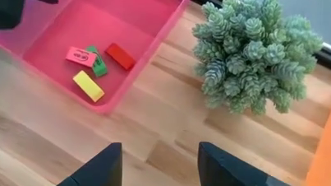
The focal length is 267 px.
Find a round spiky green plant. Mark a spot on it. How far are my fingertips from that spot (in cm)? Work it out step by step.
Where the fingertips would meet: at (164, 153), depth ≈ 10.9 cm
Round spiky green plant: at (254, 39), depth ≈ 28.9 cm
Ahead = object depth − fingertip depth = 28.9 − 10.9 = 18.0 cm
Right of the fingertips ≈ 11.7 cm
Down from the fingertips ≈ -9.2 cm
Total distance = √(ahead² + right² + down²) = √(18.0² + 11.7² + (-9.2)²) = 23.4 cm
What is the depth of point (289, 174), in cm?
37.1
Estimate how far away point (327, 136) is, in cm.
37.4
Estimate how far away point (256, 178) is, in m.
0.07
